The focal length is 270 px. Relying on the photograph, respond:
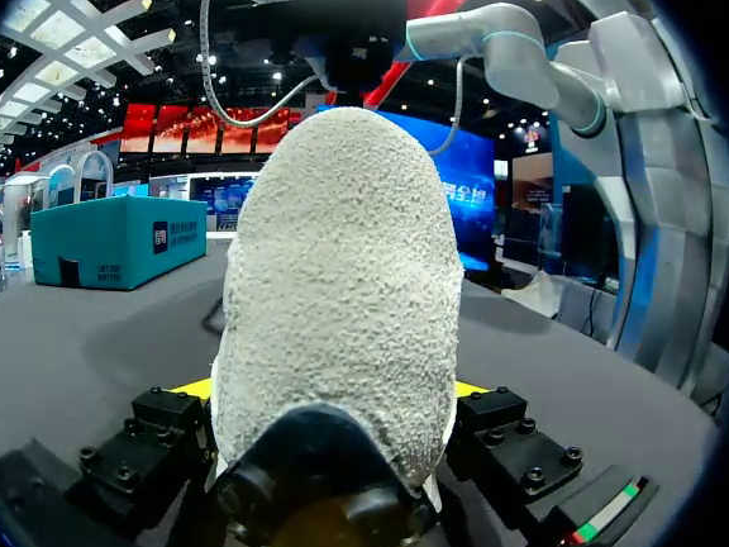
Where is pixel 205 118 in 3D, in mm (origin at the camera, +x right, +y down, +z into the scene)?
(-3510, -3609, 4567)

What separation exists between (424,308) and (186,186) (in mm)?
6302

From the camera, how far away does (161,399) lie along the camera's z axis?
0.061m

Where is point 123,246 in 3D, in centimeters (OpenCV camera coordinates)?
(-33.7, -4.2, 26.3)

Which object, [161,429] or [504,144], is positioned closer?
[161,429]

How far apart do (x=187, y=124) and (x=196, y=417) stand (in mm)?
6770

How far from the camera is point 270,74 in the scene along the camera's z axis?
14.378ft

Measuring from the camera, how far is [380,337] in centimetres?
6.1

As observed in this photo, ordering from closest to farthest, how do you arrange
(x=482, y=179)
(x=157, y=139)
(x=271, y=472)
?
(x=271, y=472)
(x=482, y=179)
(x=157, y=139)

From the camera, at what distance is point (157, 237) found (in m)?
0.354

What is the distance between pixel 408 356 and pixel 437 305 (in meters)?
0.015

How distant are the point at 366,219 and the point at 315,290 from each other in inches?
0.85

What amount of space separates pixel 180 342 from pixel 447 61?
19.325ft

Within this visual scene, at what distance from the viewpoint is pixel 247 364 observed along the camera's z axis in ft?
0.192

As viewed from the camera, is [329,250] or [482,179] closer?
[329,250]

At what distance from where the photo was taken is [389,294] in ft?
0.208

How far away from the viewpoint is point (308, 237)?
2.54 inches

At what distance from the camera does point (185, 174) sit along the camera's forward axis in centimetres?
468.7

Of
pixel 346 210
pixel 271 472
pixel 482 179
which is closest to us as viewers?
pixel 271 472

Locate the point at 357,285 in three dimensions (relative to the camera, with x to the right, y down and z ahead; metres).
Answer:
(-0.002, 0.003, 0.062)

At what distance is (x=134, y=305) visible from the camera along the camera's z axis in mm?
235

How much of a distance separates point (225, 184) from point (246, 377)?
6175 mm
